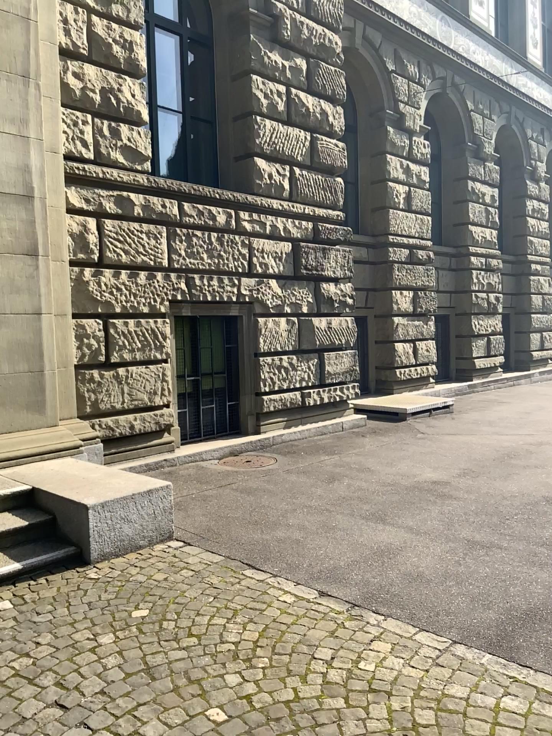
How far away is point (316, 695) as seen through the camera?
2.52 meters

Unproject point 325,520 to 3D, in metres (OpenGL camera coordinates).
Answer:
(0.38, -1.21, -4.62)

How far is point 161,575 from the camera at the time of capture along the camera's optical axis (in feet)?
12.4

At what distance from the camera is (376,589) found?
11.5ft

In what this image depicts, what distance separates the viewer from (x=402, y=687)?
2.59 m

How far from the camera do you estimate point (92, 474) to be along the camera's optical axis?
464cm

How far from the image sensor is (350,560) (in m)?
3.91

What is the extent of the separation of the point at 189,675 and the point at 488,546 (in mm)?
2296

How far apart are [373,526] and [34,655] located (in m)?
2.47

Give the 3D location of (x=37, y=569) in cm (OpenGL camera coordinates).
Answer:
(-147, -130, -380)

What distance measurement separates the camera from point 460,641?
2953mm

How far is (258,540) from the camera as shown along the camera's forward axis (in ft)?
14.0

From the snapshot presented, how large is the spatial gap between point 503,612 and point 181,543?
2.20m

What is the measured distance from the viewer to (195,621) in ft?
10.4

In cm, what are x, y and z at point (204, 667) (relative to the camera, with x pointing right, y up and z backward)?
(-32, -137, -274)
